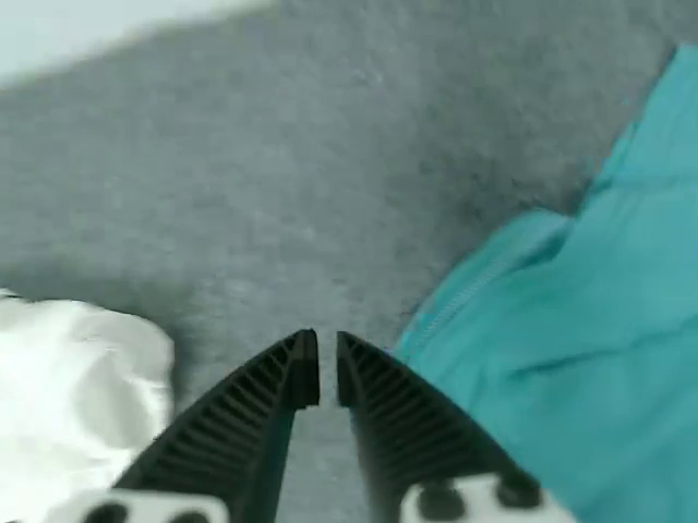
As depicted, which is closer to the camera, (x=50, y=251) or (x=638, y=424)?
(x=638, y=424)

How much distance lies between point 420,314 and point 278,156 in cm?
12.8

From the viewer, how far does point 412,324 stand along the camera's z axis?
10.55 inches

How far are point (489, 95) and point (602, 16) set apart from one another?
8.2cm

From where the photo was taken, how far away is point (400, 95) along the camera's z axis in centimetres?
29.8

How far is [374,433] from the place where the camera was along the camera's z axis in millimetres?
95

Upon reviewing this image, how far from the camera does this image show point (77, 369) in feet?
0.749

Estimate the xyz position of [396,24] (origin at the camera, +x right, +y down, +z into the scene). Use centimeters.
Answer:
(3.0, -15.0, 31.0)

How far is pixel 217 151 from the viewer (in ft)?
1.008

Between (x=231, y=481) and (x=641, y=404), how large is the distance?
0.235 metres

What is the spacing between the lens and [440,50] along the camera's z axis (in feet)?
0.988

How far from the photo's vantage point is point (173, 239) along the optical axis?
0.979 ft

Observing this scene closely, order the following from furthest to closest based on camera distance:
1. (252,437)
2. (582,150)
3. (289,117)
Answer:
(289,117) → (582,150) → (252,437)

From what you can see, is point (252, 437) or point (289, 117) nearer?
point (252, 437)

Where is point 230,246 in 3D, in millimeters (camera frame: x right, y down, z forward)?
(-70, -10, 292)

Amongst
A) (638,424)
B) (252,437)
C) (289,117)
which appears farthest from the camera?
(289,117)

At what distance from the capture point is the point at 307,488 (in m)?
0.259

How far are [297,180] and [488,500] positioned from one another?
24.3 cm

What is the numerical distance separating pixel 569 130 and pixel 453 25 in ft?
0.317

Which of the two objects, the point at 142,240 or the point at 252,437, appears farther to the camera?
the point at 142,240

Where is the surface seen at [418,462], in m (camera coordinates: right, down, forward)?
(0.012, 0.034, 0.085)

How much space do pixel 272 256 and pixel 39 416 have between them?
0.140m

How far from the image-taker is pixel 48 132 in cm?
32.9
